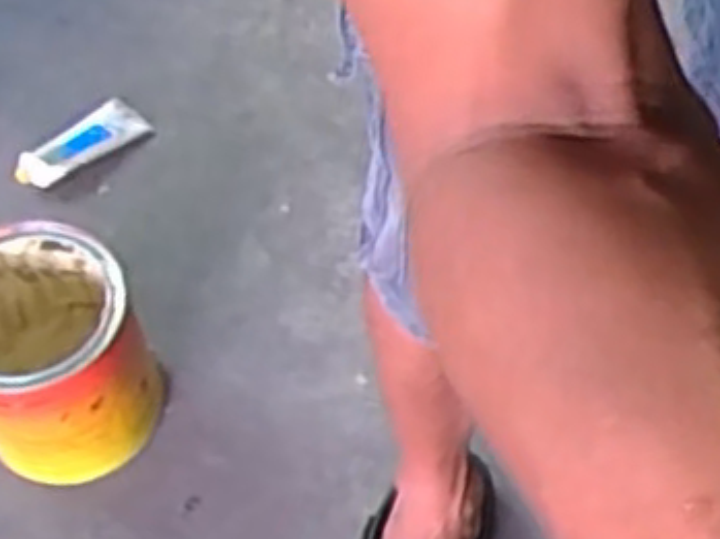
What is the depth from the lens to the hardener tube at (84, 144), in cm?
127.8
